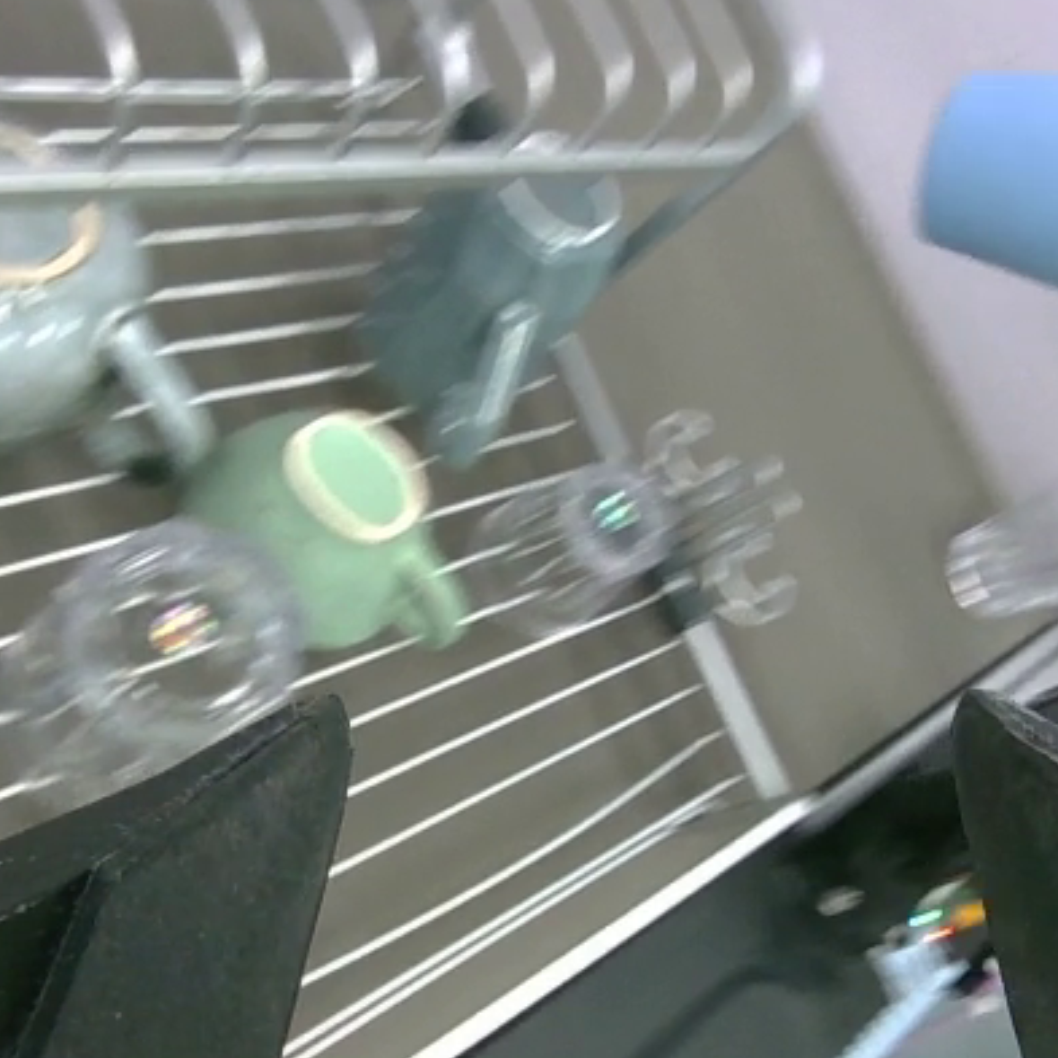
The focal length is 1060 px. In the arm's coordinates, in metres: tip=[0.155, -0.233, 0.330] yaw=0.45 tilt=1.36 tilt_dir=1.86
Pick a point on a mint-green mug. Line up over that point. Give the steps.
Mint-green mug: at (324, 488)
Going straight down, the gripper lands at: (156, 929)
Error right in the image ≈ 0.007 m
Error up in the image ≈ 0.136 m
Image right, in the arm's axes = (cos(yaw), sin(yaw)) = (cos(0.45), sin(0.45)) = (0.900, 0.435)
Image up, in the arm's axes = (-sin(yaw), cos(yaw)) = (-0.435, 0.900)
Move = error right * image right + error up * image up = 0.007 * (0.900, 0.435) + 0.136 * (-0.435, 0.900) = (-0.053, 0.125) m
New position = tip + move = (0.155, -0.233) + (-0.053, 0.125) = (0.102, -0.108) m
Distance to move = sqrt((-0.053)^2 + 0.125^2) = 0.136 m
Already lined up (within 0.02 m)? 0.136 >= 0.02, so no
